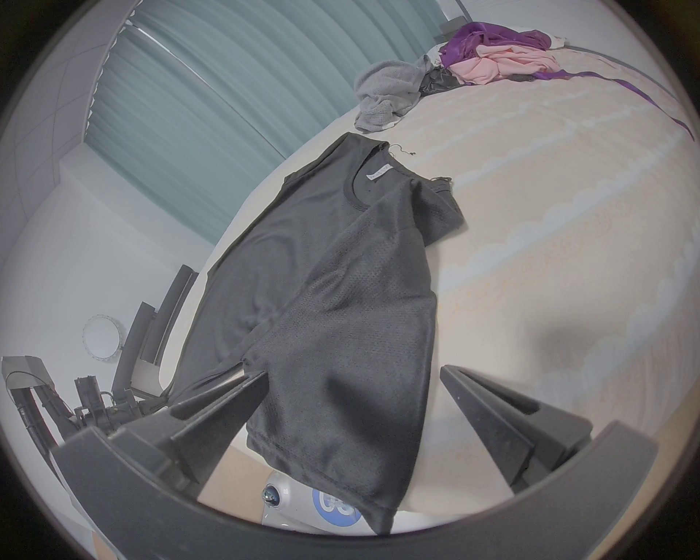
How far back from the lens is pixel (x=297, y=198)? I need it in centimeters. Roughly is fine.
34
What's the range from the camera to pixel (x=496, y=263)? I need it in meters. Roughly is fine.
0.09
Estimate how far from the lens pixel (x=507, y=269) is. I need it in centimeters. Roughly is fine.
8
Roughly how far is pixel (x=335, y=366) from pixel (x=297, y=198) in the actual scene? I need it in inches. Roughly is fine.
13
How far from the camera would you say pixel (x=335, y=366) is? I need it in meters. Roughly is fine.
0.11
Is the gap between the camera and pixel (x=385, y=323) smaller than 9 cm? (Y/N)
N
